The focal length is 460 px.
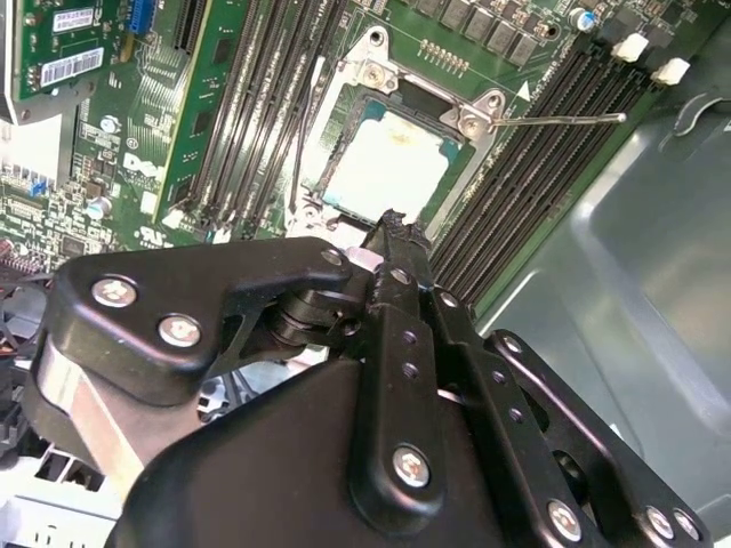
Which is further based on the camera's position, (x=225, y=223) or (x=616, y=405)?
(x=225, y=223)

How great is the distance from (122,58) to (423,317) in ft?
0.51

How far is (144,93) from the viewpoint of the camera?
0.636 ft

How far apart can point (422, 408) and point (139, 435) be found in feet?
0.14

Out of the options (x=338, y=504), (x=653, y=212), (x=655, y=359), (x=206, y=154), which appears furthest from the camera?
(x=206, y=154)

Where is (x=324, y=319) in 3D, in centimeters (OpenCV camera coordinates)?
(-0.9, 1.1, 11.1)

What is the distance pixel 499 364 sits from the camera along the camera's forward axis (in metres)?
0.10

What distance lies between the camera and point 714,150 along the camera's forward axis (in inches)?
6.40

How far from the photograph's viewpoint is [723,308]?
137mm

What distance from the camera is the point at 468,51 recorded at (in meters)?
0.18

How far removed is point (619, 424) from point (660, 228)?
0.249ft

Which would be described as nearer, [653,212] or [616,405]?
[616,405]

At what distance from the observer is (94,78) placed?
16.7cm

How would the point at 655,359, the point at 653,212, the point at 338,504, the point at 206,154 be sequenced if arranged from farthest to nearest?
the point at 206,154
the point at 653,212
the point at 655,359
the point at 338,504

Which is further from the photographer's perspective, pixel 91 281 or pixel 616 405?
pixel 616 405

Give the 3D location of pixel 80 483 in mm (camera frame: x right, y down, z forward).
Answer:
(-152, 114, 241)

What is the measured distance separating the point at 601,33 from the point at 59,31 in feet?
0.58

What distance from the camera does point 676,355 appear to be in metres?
0.14

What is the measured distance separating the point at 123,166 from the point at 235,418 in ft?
0.63

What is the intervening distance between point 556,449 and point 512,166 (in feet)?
0.46

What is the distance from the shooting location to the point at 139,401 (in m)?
0.07

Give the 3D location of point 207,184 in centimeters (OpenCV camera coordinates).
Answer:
(-7.4, -4.1, 21.4)

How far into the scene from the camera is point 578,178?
0.690ft
